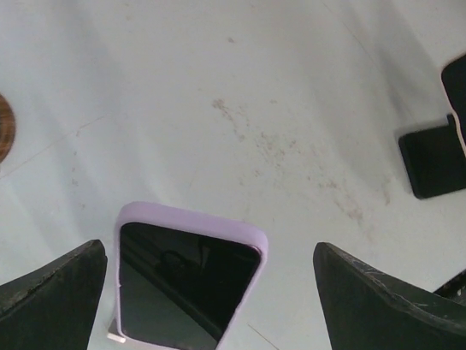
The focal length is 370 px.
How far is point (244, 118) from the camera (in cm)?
36.3
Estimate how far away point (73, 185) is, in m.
0.336
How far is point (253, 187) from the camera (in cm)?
35.4
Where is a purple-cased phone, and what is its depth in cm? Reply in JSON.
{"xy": [183, 220], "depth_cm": 16.5}
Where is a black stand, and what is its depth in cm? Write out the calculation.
Position in the image: (432, 151)
Edges: (425, 129), (446, 192)
Size in the image = sqrt((446 - 425)**2 + (192 - 129)**2) = 66 px
Actual size ~ 6.8 cm
Distance from the camera = focal length * actual size / size in the image = 370 * 6.8 / 66 = 38.1 cm
